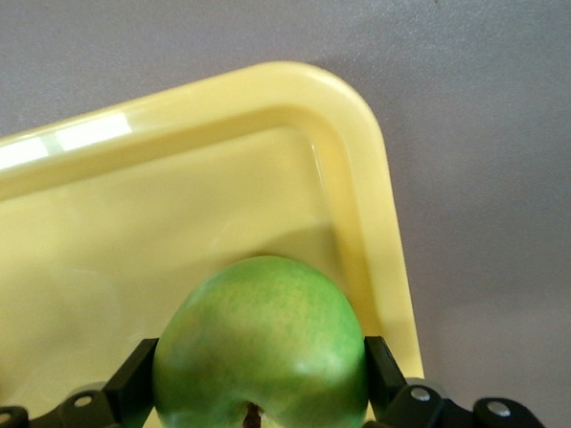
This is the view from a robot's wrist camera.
The spot at pixel 188,186 nearer to the lens than the spot at pixel 35,404?
yes
The spot at pixel 496,326 vs the spot at pixel 201,18, which is nearer the lens? Tell me briefly.
Pretty sure it's the spot at pixel 201,18.
Which is closer to the camera if you compare the spot at pixel 134,163 and the spot at pixel 519,307? Tell me briefly.
Going with the spot at pixel 134,163.
How far is the spot at pixel 567,84 from me, looking through this camera, in centimeters? Tell me briefly.
I'd say 14.8 centimeters.
